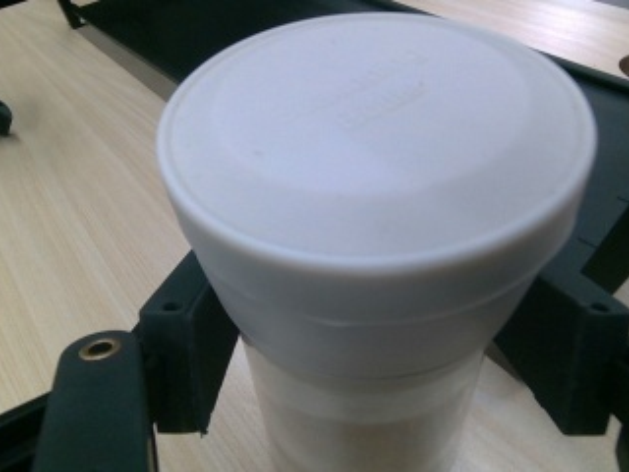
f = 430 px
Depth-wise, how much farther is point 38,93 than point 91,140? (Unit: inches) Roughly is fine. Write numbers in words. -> Two inches.
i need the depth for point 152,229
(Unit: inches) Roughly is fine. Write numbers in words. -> Nine inches.
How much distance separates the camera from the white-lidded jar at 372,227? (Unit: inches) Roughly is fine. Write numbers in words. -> Two inches.
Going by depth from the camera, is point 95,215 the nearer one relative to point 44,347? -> No.
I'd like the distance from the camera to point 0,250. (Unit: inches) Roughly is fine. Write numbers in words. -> Nine inches.
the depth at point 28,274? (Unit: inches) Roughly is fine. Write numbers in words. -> Eight inches.
